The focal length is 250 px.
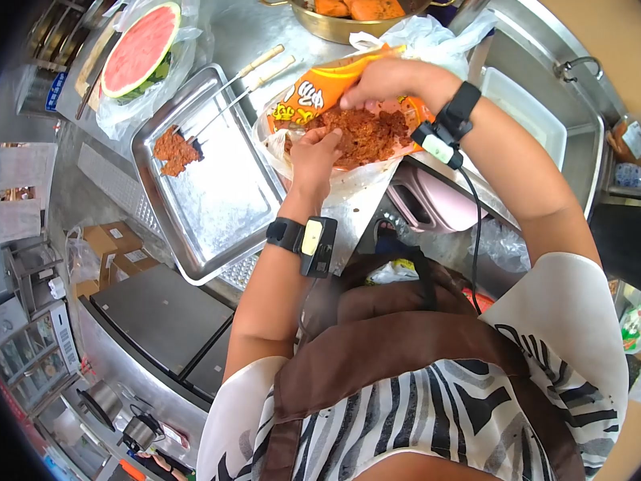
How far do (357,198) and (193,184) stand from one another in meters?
0.348

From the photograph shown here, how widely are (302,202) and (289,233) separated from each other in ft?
0.137

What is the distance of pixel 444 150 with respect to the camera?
24.6 centimetres

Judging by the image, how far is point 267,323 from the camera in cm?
26.4

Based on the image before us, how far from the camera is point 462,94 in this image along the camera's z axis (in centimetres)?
18.1

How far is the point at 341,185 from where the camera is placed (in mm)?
390

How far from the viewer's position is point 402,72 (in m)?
0.201

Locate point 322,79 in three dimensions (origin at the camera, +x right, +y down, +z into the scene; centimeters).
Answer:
(-0.3, -21.9, 28.7)

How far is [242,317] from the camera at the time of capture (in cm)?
27.0

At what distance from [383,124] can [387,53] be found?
0.191 metres

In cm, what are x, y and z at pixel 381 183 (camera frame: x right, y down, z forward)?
(10.9, -10.1, 42.3)

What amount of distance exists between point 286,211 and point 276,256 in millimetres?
57

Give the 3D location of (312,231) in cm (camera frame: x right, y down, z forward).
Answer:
(-0.9, -1.0, 27.9)

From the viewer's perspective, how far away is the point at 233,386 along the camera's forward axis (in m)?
0.209

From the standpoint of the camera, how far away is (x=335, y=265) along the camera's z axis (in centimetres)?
47.5

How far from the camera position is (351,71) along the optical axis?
0.800 feet
